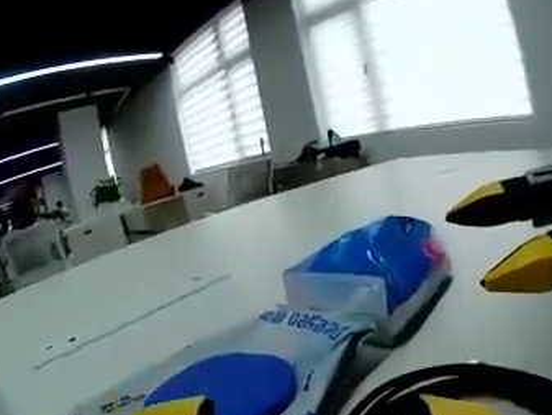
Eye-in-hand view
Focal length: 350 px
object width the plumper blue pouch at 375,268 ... 9.0 centimeters.
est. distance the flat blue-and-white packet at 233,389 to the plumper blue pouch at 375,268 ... 12.9 centimeters.
